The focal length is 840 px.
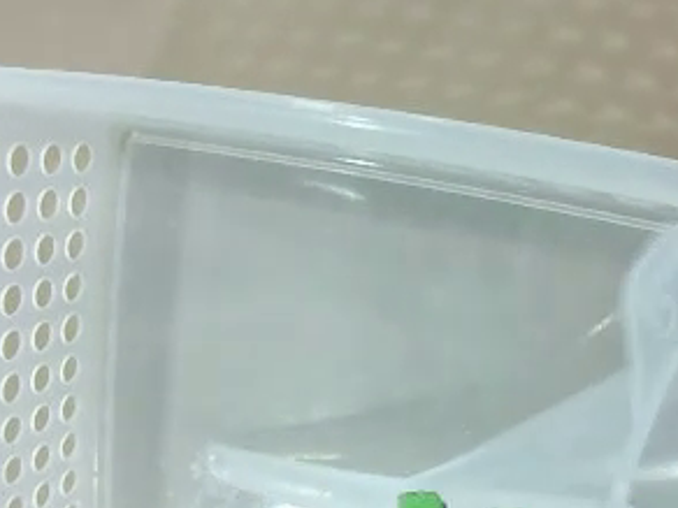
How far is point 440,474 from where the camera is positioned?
0.213 metres

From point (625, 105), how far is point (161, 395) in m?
0.152

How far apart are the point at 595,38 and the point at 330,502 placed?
140 millimetres

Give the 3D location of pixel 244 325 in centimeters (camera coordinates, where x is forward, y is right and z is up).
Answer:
(22.9, -2.6, -1.9)

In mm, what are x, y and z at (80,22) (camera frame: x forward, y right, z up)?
(240, -78, 70)

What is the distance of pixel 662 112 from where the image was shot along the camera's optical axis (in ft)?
0.605

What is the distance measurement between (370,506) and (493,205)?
88 millimetres

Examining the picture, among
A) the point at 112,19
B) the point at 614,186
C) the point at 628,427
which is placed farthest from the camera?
the point at 112,19

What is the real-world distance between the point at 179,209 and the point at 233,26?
0.172 ft

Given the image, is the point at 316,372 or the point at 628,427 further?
the point at 316,372

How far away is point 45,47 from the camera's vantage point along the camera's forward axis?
0.806ft

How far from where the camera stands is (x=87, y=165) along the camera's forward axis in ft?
0.750

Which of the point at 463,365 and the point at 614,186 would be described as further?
the point at 463,365

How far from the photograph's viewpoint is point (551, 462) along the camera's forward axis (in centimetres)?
20.2

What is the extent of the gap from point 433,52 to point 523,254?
0.178ft

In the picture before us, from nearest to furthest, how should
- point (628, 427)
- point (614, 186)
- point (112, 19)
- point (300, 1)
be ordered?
point (614, 186) → point (628, 427) → point (300, 1) → point (112, 19)

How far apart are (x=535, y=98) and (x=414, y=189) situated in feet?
0.122

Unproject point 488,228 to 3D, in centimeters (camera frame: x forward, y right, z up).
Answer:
(20.2, 3.6, 0.6)

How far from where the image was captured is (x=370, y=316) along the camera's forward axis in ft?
0.708

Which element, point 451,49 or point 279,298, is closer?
point 451,49

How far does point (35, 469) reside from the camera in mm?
229

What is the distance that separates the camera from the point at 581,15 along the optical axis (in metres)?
0.189

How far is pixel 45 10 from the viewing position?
0.244 metres
